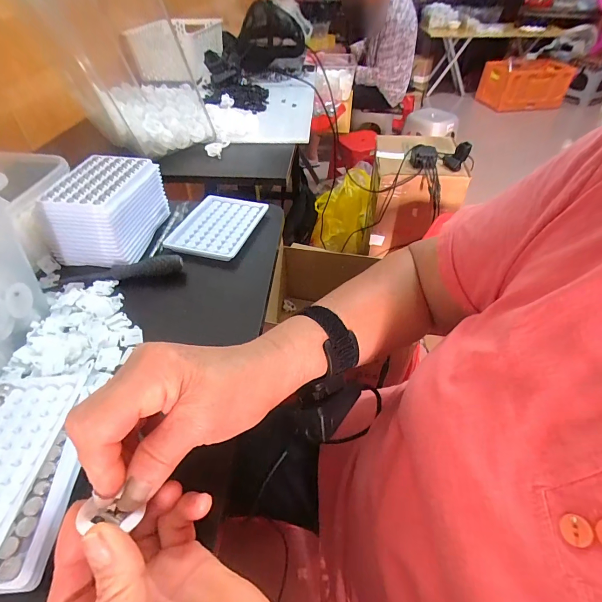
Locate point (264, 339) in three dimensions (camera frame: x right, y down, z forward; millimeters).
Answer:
(-26, 28, 254)

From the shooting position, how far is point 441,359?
251 mm

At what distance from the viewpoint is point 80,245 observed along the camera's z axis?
0.410 metres

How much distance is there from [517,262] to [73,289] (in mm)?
432

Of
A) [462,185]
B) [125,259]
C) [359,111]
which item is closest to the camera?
[125,259]

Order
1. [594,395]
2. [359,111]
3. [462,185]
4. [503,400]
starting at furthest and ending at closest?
[359,111] → [462,185] → [503,400] → [594,395]

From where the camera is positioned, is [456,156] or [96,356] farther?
[456,156]

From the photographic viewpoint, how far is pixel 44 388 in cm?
27.4

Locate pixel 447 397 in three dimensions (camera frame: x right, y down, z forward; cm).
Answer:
(9.5, 6.3, 22.7)

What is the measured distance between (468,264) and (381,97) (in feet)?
7.981

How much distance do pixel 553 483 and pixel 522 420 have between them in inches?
1.20

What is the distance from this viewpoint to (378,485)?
0.292 m

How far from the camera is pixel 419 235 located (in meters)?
1.363

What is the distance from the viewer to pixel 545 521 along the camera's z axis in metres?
0.165

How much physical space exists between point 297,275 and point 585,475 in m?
0.639

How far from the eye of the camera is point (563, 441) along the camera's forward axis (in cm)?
16.8

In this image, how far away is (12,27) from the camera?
60.5 centimetres

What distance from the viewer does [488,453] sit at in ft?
0.633

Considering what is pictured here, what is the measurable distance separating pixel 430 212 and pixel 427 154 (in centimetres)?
19.6

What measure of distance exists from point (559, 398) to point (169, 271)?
38.1cm

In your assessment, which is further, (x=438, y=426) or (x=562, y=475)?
(x=438, y=426)

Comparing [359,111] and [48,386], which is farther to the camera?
[359,111]

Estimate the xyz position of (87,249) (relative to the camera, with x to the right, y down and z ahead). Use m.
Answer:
(-0.254, -0.062, 0.413)
